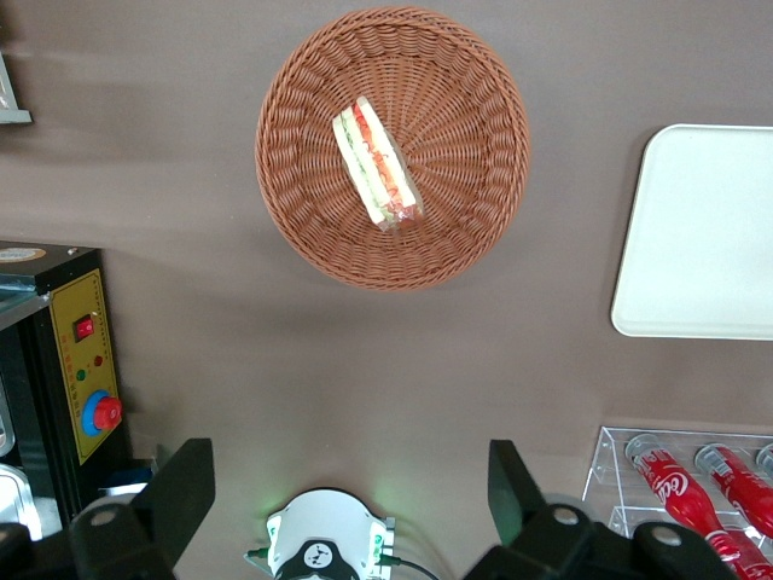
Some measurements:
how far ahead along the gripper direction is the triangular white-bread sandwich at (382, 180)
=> The forward distance from the fingertips along the approach axis to the triangular white-bread sandwich at (382, 180) is 316 mm.
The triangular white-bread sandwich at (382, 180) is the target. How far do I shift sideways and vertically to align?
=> Aligning the claw with the triangular white-bread sandwich at (382, 180) in the gripper's own frame takes 7 mm to the right and 114 mm up.
